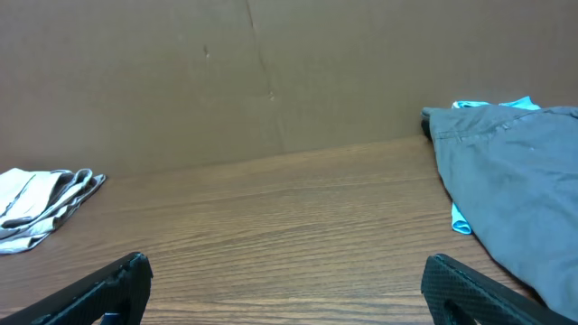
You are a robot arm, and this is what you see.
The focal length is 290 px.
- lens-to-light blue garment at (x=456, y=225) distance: 35 cm.
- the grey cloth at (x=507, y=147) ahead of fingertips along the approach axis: 29 cm.
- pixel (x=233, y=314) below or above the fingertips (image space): Below.
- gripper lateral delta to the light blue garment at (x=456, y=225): 20 cm to the right.
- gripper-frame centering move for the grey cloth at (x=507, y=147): 29 cm to the right; 7 cm down.
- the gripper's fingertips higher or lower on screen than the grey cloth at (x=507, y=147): Lower.
